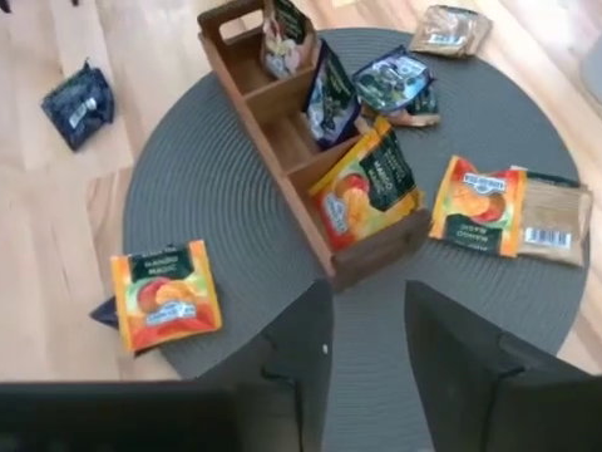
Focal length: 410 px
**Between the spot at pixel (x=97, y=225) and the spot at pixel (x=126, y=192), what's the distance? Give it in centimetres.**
3.5

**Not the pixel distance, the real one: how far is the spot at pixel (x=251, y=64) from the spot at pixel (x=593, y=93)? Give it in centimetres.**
31.3

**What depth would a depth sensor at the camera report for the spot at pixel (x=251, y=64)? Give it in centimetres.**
38.3

